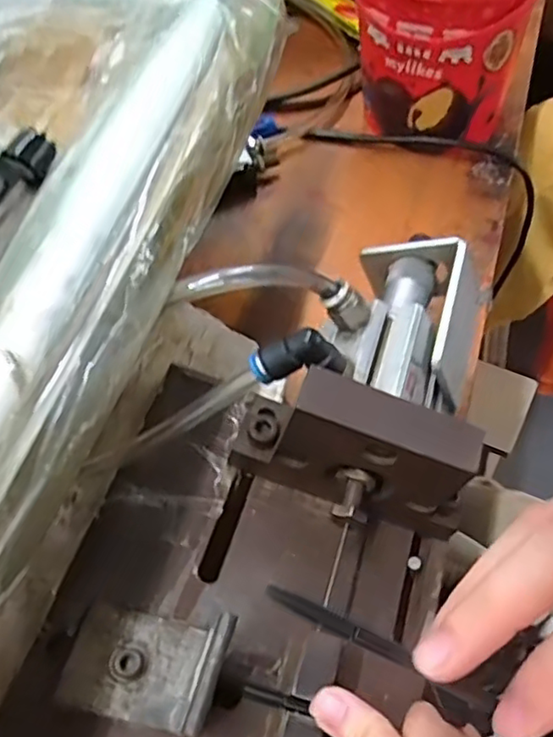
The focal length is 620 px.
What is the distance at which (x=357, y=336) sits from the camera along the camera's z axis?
256 mm

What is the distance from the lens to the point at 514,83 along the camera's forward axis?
1.722ft

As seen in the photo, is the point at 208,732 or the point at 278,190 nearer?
the point at 208,732

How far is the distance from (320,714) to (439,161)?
15.48 inches

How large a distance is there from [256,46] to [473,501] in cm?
37.3

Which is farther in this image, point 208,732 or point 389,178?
point 389,178

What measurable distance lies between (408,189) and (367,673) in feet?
1.063

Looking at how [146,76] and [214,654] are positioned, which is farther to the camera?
[146,76]

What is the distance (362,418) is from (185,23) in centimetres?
20.1

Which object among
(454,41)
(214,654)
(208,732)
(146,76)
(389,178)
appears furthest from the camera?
(389,178)

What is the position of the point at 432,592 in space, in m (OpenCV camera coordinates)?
(0.070, 0.099, 0.264)

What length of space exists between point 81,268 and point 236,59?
139mm

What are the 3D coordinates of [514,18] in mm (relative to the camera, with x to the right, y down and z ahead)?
(156, -224, 395)

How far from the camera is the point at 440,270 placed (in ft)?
1.025

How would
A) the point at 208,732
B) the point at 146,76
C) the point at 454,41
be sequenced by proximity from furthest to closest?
the point at 454,41 > the point at 146,76 > the point at 208,732

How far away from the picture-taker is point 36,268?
0.692 feet

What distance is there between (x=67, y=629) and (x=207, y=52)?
0.244 m

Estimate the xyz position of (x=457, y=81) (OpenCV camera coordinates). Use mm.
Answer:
(126, -193, 418)

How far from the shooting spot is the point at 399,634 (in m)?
0.252

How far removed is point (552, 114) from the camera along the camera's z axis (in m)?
0.606

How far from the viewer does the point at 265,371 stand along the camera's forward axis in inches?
9.27

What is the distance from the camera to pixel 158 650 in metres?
0.232

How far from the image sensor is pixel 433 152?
1.521ft
